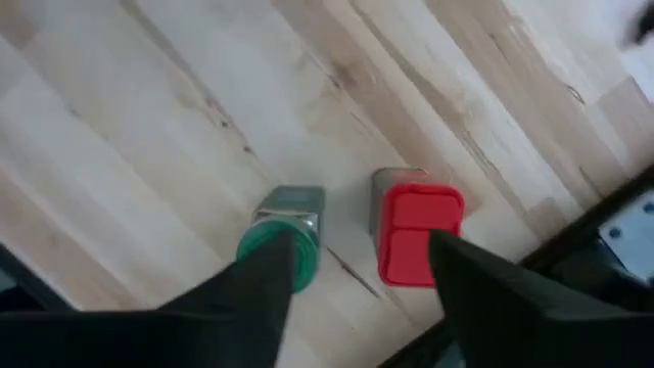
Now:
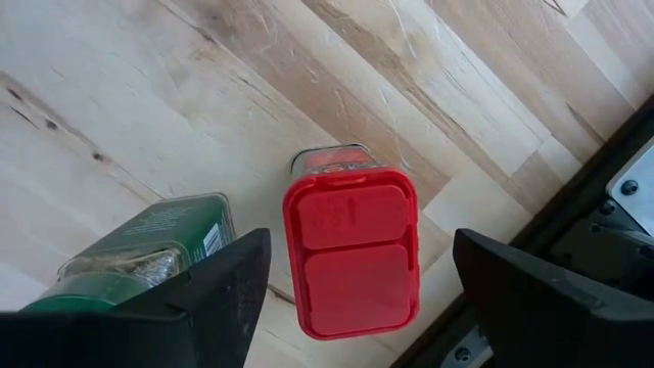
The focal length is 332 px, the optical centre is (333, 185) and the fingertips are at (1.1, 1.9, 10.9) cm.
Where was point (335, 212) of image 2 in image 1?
[417, 207]
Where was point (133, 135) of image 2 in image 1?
[272, 139]
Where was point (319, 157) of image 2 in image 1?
[398, 174]
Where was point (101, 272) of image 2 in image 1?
[283, 215]
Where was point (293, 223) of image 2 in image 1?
[391, 209]
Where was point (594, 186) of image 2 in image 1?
[589, 227]
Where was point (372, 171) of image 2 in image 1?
[442, 187]
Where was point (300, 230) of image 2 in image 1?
[393, 214]
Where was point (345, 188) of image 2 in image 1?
[425, 194]
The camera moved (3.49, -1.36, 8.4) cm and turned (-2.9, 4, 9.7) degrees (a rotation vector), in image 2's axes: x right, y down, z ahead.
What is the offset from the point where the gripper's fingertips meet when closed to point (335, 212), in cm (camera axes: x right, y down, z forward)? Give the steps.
In image 1: (417, 207)
Lens distortion: small
Corrected for the turn = (417, 207) rotated by (2.9, -4, -9.7) degrees = (394, 178)
Disparity in x = 394 - 335 = 59 px
Pixels from centre = 394 - 333 = 61 px
Depth = (focal length × move right - pixels from centre × move ahead) / disparity = (332 × 3.49 - 61 × 8.4) / 59 = (1158.68 - 512.4) / 59 = 646.28 / 59 = 11.0 cm
Right of the camera = (x - centre x) × depth / focal length = (335 - 333) × 11.0 / 332 = 0.1 cm
Down from the camera = (y - centre y) × depth / focal length = (212 - 185) × 11.0 / 332 = 0.9 cm
From the fingertips = (right, down, depth) - fingertips = (0.1, 0.9, 11.0) - (1.1, 1.9, 10.9) = (-1.0, -1.0, 0.1) cm
Would the fingertips close on that exact spot? yes
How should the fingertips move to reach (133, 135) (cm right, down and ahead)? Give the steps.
In image 1: (272, 139)
Lens distortion: small
Corrected for the turn = (272, 139) rotated by (2.9, -4, -9.7) degrees = (239, 134)
Disparity in x = 239 - 133 = 106 px
Pixels from centre = 239 - 333 = -94 px
Depth = (focal length × move right - pixels from centre × move ahead) / disparity = (332 × 3.49 - (-94) × 8.4) / 106 = (1158.68 - (-789.6)) / 106 = 1948.28 / 106 = 18.4 cm
Right of the camera = (x - centre x) × depth / focal length = (133 - 333) × 18.4 / 332 = -11.1 cm
Down from the camera = (y - centre y) × depth / focal length = (135 - 185) × 18.4 / 332 = -2.8 cm
From the fingertips = (right, down, depth) - fingertips = (-11.1, -2.8, 18.4) - (1.1, 1.9, 10.9) = (-12.2, -4.7, 7.5) cm
Would the fingertips close on that exact spot? no
